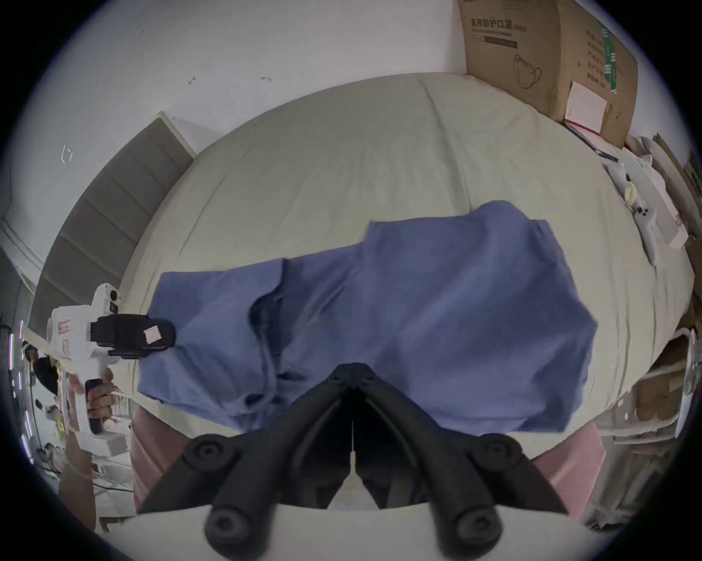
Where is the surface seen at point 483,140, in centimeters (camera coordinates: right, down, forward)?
(21.7, -22.9, 24.2)

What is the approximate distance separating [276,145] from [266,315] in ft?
1.381

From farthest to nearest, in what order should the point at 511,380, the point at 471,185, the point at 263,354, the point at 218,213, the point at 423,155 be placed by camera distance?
the point at 218,213 → the point at 423,155 → the point at 471,185 → the point at 263,354 → the point at 511,380

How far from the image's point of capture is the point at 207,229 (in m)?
0.315

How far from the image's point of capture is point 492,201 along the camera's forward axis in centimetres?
18.4

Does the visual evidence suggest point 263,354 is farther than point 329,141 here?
No

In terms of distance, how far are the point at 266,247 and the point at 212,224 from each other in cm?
17.4

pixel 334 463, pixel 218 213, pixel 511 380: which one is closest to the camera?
pixel 334 463

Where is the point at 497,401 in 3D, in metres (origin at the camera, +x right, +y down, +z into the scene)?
(0.107, 0.089, 0.110)

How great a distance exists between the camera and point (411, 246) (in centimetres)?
18.3

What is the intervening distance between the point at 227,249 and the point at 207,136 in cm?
107.8

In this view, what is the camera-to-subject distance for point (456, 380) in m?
0.124

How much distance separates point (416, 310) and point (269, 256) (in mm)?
175

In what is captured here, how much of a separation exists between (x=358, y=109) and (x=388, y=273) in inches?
18.58

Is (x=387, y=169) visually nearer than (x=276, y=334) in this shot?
No

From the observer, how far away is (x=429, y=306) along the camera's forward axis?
0.151m

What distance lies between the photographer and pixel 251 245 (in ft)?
0.832

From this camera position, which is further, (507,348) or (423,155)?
(423,155)

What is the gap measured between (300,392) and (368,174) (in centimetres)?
26.5

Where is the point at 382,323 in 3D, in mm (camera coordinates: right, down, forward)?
(24, 33, 158)

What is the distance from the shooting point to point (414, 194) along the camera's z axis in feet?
0.723

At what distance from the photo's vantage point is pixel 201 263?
274 mm

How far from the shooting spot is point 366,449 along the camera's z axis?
7.2cm
